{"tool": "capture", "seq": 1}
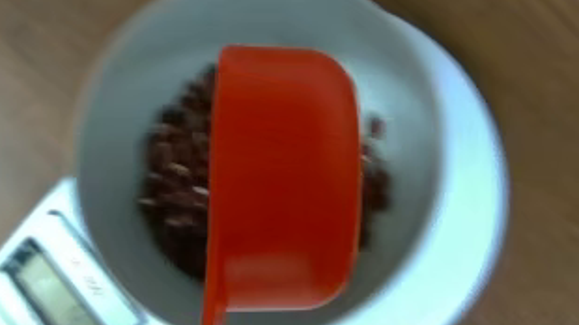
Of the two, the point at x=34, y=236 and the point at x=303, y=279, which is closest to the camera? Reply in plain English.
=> That's the point at x=303, y=279.
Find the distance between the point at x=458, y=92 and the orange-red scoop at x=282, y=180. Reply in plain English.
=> My estimate is 15.2 centimetres.
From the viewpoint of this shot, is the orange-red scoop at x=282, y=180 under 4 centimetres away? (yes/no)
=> No.
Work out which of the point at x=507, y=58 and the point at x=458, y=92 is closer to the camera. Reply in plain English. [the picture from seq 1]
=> The nearer one is the point at x=458, y=92.
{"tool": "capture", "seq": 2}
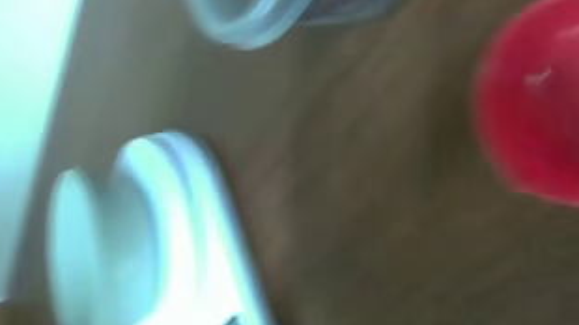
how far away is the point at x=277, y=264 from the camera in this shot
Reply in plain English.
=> 34.7 centimetres or so.
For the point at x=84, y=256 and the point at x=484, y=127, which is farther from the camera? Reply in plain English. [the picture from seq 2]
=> The farther one is the point at x=84, y=256.
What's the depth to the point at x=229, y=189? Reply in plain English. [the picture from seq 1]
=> It's about 9.2 centimetres away.
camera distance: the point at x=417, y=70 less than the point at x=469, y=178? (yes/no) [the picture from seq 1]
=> Yes.
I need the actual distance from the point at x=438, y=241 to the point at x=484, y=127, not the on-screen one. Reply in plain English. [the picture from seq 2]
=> Just about 5.0 centimetres.
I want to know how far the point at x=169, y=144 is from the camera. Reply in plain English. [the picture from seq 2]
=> The camera is 39.8 centimetres from the point at x=169, y=144.
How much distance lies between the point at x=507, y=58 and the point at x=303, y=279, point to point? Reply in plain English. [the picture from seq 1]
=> The distance is about 20.5 centimetres.
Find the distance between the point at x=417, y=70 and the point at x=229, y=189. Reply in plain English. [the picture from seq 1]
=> Around 11.1 centimetres, point to point.
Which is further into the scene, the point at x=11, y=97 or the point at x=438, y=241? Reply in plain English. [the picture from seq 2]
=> That's the point at x=11, y=97.
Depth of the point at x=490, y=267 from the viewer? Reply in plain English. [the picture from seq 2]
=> Estimated at 23.2 centimetres.
